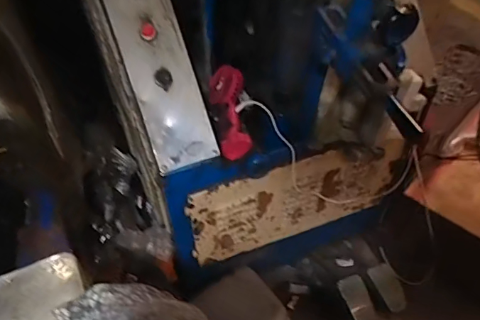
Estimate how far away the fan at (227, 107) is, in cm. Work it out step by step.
Endpoints: (222, 65), (236, 160)
Actual size ≈ 20.4 cm
Size in the image = √((236 − 222)² + (160 − 65)²) = 96 px
Focal length ≈ 440 px
Distance = focal length × actual size / size in the image = 440 × 20.4 / 96 = 93.5 cm
